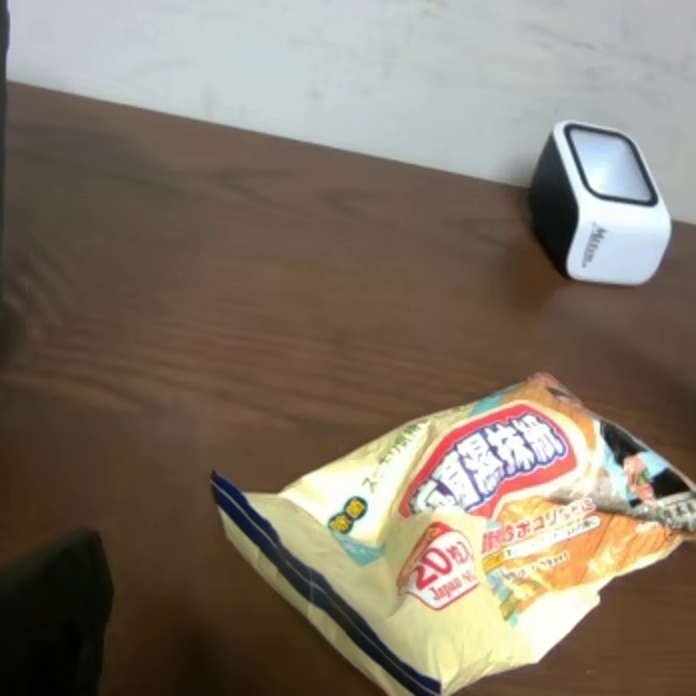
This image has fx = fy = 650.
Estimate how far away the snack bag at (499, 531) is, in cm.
27.2
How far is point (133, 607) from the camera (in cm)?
23.4
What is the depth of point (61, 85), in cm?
53.3
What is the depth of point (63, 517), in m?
0.253
